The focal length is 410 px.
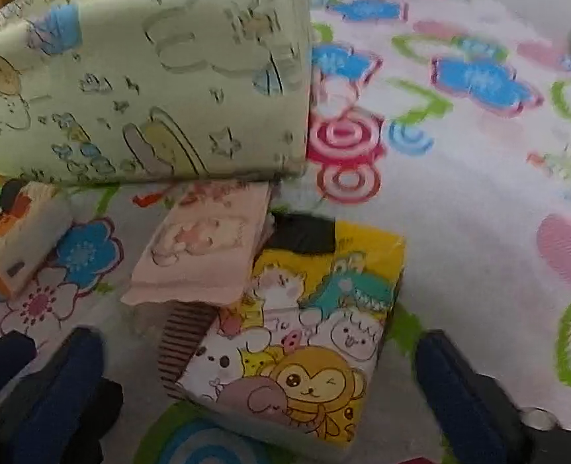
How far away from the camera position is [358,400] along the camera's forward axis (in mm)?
97

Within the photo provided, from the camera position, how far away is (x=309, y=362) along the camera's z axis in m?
0.102

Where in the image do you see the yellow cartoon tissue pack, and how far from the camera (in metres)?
(303, 337), 0.108 metres

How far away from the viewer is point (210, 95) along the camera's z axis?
0.516 ft

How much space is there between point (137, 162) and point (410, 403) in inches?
6.17

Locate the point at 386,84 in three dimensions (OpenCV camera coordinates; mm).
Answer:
(66, -94, 245)

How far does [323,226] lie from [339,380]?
5.4 cm

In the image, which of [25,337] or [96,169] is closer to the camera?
[25,337]

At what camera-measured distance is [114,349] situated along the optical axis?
136 mm

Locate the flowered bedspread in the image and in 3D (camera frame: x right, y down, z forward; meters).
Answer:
(561, 138), at (0.164, -0.053, 0.196)

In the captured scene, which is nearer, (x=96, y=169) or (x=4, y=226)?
(x=4, y=226)

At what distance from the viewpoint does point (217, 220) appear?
146 mm

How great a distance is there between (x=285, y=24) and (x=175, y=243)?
88 millimetres

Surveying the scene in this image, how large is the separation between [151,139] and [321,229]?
0.092 meters

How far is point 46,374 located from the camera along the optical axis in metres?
0.078

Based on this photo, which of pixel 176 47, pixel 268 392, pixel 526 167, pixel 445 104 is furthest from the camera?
pixel 445 104

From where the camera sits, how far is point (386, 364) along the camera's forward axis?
125mm

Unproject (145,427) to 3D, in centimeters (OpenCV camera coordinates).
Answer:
(-4.4, 6.4, 11.6)

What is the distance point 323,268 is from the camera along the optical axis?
0.124 metres
